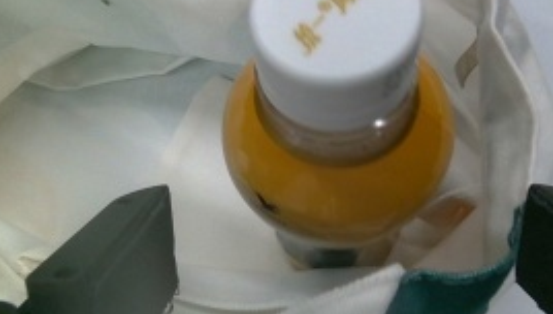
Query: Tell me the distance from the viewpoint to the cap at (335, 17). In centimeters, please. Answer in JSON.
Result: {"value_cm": 7.4}
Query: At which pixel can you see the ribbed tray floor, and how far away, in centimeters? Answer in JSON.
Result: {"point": null, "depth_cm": null}
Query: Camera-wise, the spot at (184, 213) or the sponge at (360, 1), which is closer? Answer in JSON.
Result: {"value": null}
